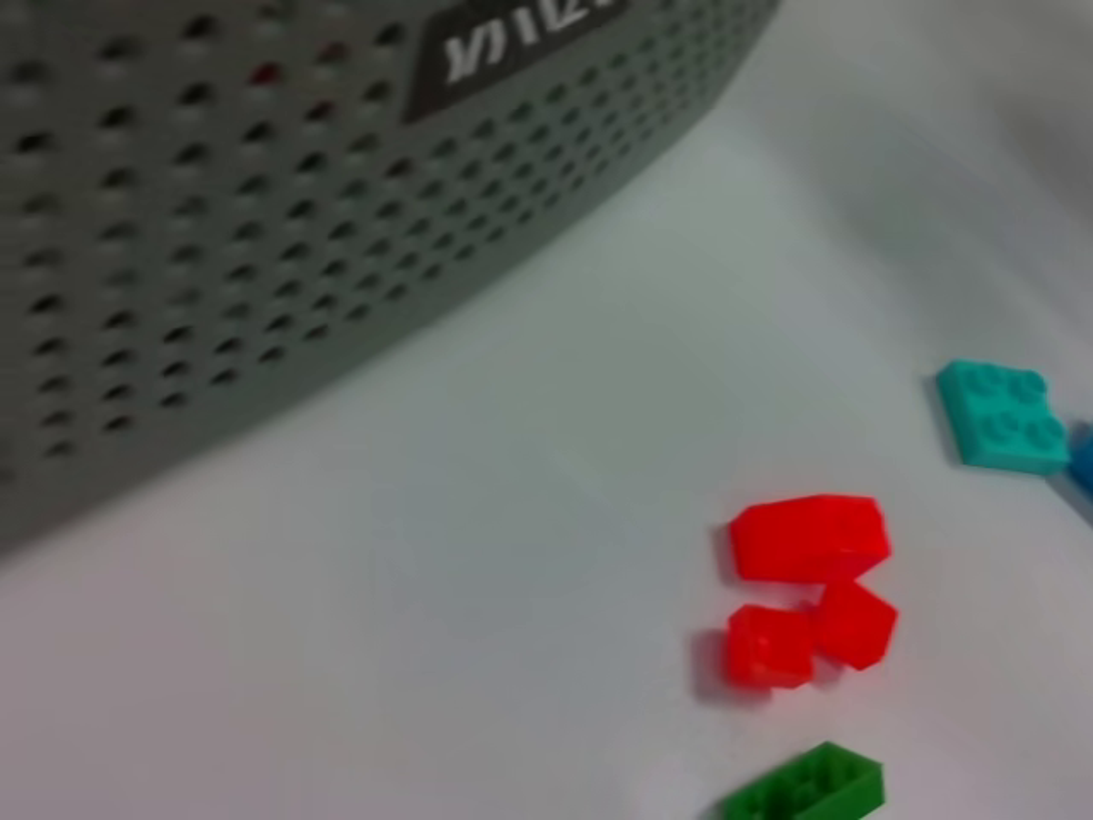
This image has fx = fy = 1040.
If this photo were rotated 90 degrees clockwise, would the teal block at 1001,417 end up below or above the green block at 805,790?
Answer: below
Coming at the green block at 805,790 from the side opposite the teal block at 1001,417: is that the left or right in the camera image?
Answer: left
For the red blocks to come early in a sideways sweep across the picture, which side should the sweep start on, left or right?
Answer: right
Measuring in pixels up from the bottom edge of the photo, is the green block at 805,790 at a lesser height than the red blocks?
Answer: yes
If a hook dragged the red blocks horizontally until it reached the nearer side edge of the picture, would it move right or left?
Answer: right
